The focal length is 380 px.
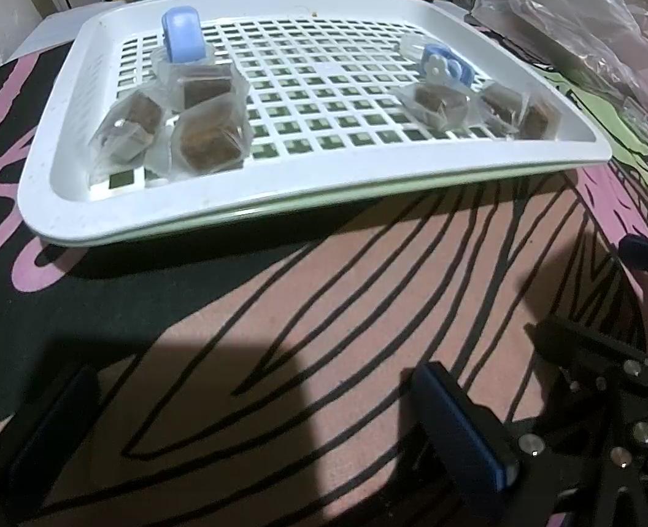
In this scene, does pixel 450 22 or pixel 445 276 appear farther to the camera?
pixel 450 22

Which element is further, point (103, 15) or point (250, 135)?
point (103, 15)

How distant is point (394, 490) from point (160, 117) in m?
0.163

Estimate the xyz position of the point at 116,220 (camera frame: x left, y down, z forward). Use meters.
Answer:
(0.060, -0.013, 0.096)

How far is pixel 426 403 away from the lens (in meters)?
0.106

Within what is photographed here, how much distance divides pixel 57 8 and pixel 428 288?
69.6cm

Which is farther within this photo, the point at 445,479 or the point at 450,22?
the point at 450,22

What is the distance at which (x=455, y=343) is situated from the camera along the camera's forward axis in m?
0.132

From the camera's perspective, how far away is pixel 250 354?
0.388 feet

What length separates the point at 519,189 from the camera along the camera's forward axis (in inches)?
7.59

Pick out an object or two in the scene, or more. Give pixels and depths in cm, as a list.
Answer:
- white slotted tray (64, 185): 11.3 cm

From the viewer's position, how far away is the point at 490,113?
192mm

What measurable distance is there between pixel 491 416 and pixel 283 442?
0.198ft

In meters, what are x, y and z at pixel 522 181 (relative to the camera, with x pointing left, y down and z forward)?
(-0.120, -0.046, 0.198)

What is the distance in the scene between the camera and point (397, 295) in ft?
0.461

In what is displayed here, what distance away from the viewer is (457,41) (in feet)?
0.920

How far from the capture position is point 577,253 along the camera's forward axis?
17.2 centimetres

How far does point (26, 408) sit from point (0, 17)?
46.2cm
